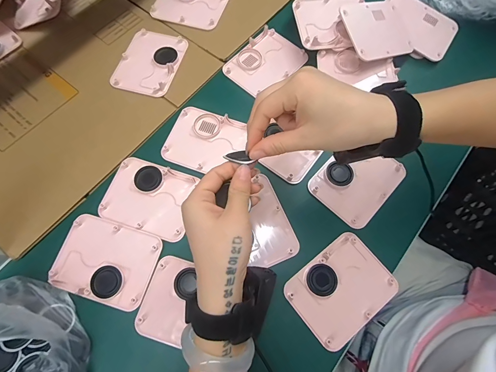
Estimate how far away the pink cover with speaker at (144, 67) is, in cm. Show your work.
Opposite edges: (162, 34), (135, 92)
Physical size ≈ 10.7 cm
Size in the image = √((162 - 135)² + (92 - 34)²) = 64 px
Focal length ≈ 290 px
Distance from the camera = focal length × physical size / size in the image = 290 × 10.7 / 64 = 48.5 cm
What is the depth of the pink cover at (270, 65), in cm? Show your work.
Opposite edges: (287, 39), (241, 88)
Physical size ≈ 11.3 cm
Size in the image = √((287 - 241)² + (88 - 39)²) = 67 px
Distance from the camera = focal length × physical size / size in the image = 290 × 11.3 / 67 = 48.9 cm
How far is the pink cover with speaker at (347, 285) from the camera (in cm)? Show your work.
Opposite edges: (304, 322), (376, 257)
Physical size ≈ 12.5 cm
Size in the image = √((376 - 304)² + (322 - 257)²) = 97 px
Distance from the camera = focal length × physical size / size in the image = 290 × 12.5 / 97 = 37.4 cm
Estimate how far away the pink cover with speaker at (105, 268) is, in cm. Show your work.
Opposite edges: (61, 247), (150, 278)
Physical size ≈ 12.3 cm
Size in the image = √((150 - 61)² + (278 - 247)²) = 94 px
Distance from the camera = focal length × physical size / size in the image = 290 × 12.3 / 94 = 37.9 cm
